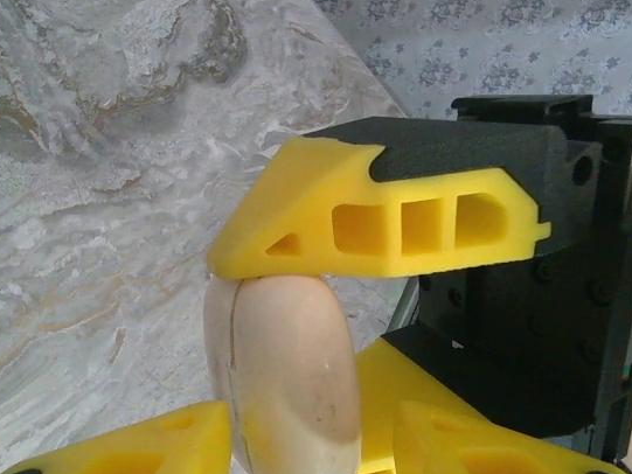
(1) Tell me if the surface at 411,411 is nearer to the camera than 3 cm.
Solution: No.
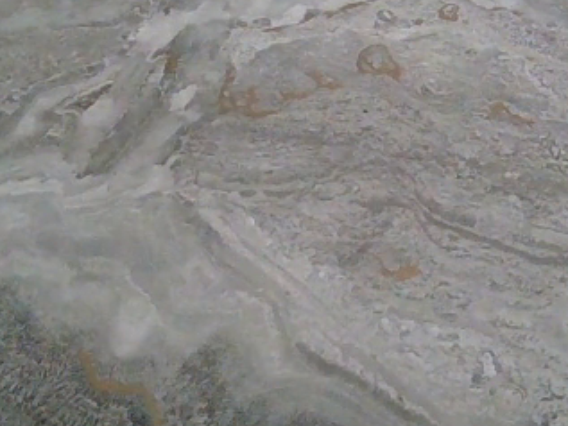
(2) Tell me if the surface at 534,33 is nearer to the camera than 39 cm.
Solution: Yes.
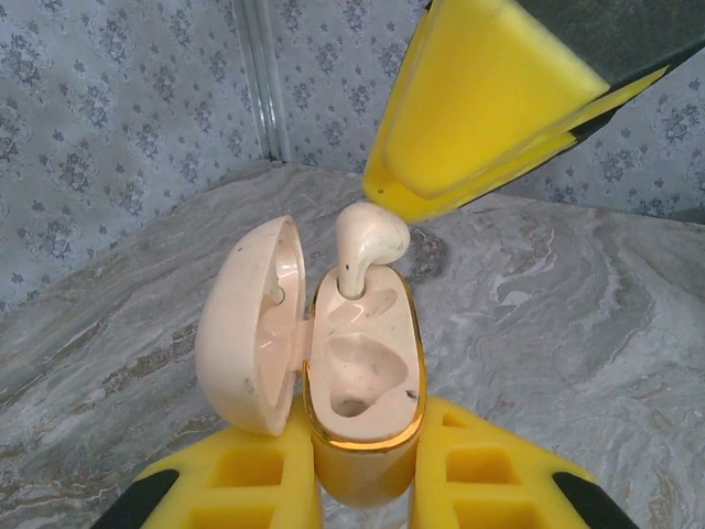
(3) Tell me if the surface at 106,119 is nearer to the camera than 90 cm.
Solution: Yes.
